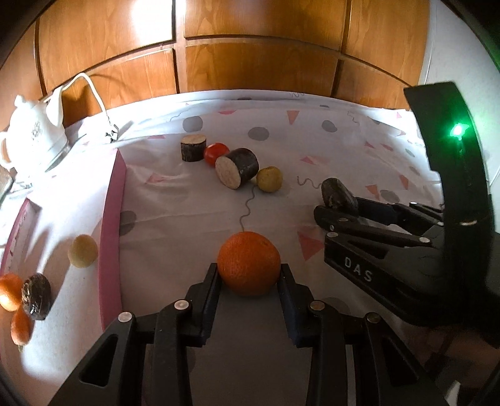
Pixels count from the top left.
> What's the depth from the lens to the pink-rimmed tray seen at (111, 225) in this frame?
Around 4.8 in
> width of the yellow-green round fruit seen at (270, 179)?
Around 1.1 in
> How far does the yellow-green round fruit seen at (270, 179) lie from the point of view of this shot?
Around 6.9 in
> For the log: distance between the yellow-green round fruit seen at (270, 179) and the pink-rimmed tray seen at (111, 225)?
Around 5.7 in
